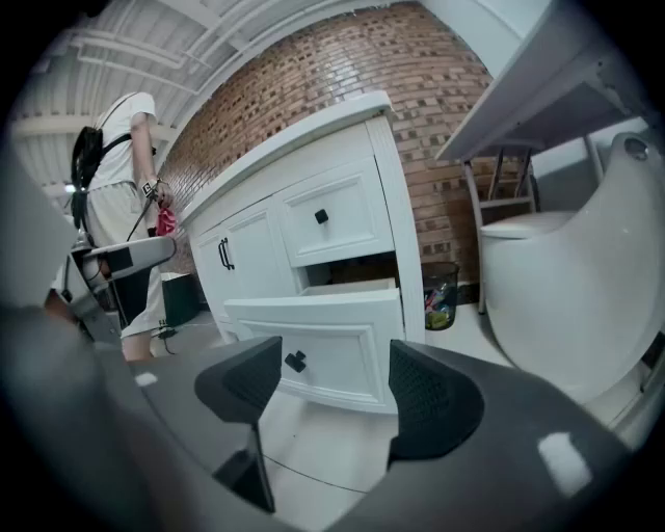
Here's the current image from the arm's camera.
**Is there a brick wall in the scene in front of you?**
Yes, there is.

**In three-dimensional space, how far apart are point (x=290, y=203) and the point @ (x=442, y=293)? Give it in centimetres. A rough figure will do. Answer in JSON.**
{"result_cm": 62}

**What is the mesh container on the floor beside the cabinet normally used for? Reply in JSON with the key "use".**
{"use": "holding trash"}

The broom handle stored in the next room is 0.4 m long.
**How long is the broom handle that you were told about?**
0.4 m

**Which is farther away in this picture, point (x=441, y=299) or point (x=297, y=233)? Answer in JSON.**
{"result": "point (x=441, y=299)"}

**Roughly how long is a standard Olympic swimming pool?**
About 50 metres

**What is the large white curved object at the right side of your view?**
A white chair

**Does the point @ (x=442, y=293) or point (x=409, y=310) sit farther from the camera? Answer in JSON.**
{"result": "point @ (x=442, y=293)"}

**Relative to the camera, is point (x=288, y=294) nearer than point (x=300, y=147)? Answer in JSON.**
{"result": false}

